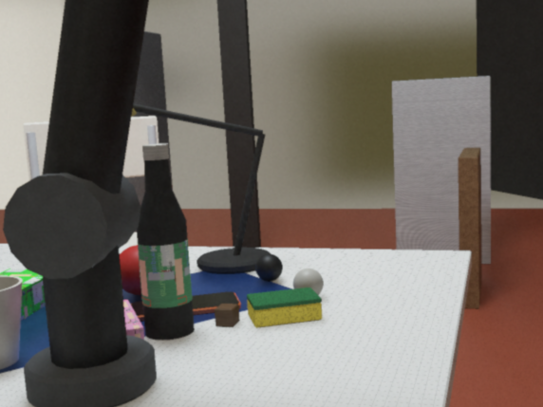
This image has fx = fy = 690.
Along the camera's viewing axis, the ball at pixel x=269, y=268 is 103.6cm out.
From where the picture was taken, the bottle at pixel x=163, y=252 is about 80.5cm away.
Looking at the block at pixel x=227, y=315 and the point at x=538, y=400, the one further back is the point at x=538, y=400.
